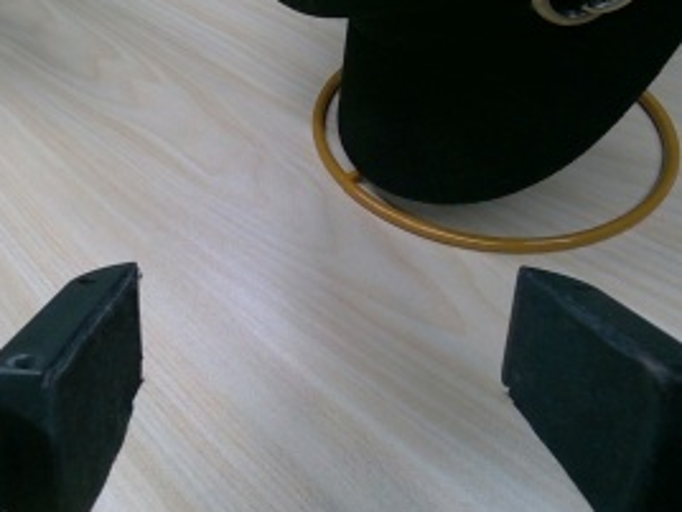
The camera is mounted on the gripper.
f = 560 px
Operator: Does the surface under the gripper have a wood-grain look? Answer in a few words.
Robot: Yes, it does.
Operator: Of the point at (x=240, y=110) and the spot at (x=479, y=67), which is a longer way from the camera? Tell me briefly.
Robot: I think the point at (x=240, y=110).
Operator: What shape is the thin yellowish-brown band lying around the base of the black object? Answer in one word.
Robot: Ring
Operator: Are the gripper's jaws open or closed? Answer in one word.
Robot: Open
